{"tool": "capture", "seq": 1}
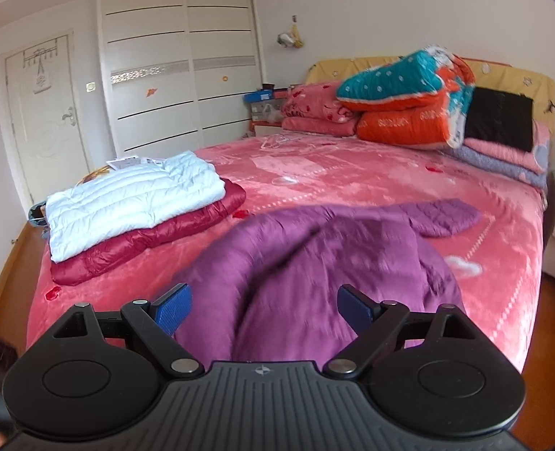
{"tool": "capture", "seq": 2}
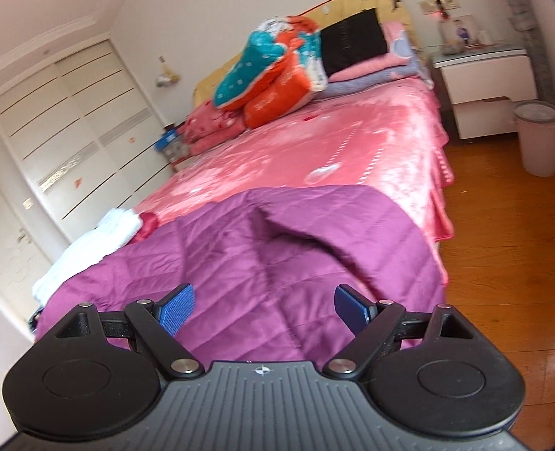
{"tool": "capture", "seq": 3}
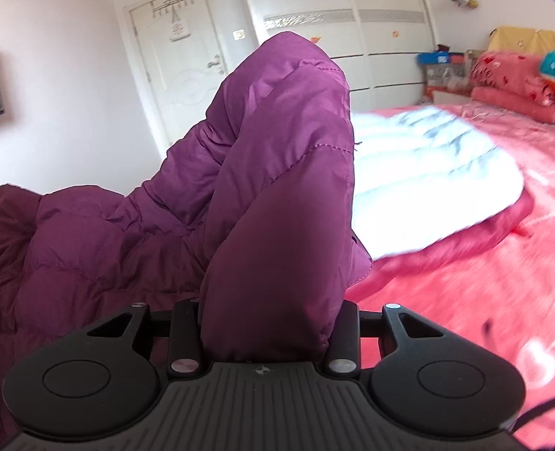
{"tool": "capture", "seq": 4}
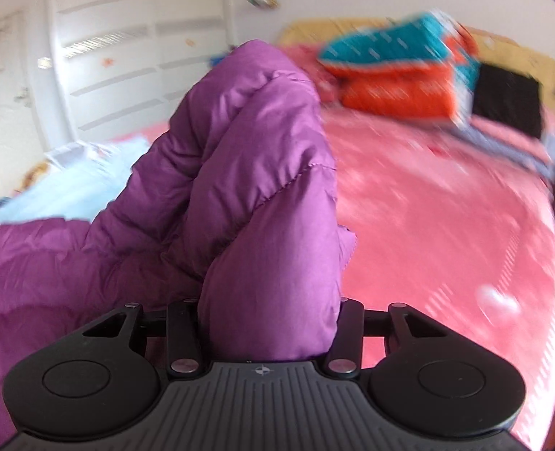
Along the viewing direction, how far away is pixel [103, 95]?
Approximately 1.45 metres.
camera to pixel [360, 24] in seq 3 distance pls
Approximately 1.59 metres.
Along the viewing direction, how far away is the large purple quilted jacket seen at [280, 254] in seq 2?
Approximately 0.36 metres.
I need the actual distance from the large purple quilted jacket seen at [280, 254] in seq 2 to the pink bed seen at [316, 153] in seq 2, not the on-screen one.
Approximately 0.44 metres.
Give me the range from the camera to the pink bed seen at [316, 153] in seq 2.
Approximately 0.72 metres.
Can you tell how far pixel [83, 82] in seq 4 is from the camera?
Approximately 1.30 metres.
